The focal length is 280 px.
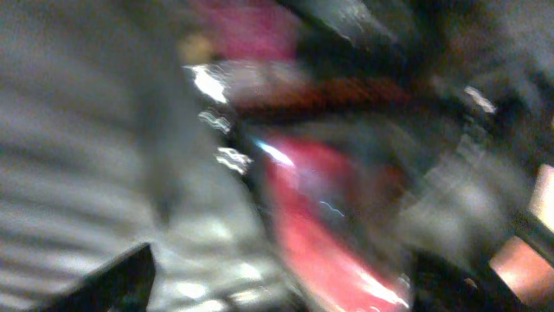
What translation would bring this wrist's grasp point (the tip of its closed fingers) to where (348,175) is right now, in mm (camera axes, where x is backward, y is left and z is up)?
(-45, -36, 25)

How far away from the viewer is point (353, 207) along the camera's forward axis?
0.15 meters

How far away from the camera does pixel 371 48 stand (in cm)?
10.2

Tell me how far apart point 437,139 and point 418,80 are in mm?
35

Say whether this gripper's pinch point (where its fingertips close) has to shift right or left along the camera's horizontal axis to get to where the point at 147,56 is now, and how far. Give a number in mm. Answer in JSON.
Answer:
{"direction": "left", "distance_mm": 44}

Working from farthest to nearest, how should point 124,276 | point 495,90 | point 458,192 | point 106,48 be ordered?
point 458,192
point 495,90
point 106,48
point 124,276

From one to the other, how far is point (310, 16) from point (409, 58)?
0.137 ft

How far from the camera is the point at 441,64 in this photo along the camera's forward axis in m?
0.11

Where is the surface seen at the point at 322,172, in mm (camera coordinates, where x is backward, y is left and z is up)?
(-139, -22, -8)

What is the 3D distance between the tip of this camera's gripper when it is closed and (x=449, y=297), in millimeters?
51

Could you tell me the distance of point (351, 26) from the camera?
0.318ft

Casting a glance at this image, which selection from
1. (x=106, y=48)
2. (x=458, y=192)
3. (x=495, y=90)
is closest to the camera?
(x=106, y=48)

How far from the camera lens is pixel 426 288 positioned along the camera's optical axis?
7.3cm

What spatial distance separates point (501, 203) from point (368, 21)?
13.4 cm

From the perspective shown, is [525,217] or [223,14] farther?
[525,217]

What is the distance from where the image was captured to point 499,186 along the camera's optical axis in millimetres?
149

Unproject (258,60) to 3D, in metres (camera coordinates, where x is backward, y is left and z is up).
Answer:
(-0.101, 0.007, 0.035)

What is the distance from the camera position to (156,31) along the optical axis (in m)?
0.09

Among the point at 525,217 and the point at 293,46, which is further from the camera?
the point at 525,217

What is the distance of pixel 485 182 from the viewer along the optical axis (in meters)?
0.15

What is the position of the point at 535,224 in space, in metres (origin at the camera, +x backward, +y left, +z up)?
(-0.169, -0.157, -0.041)

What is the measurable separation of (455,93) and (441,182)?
0.05 meters

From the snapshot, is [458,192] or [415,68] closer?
[415,68]

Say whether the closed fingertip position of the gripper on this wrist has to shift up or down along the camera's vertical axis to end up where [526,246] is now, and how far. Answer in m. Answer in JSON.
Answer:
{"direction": "down", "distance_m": 0.025}

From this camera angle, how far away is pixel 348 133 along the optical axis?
0.411 ft

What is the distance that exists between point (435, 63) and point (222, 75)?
81 mm

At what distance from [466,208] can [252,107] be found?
0.13 meters
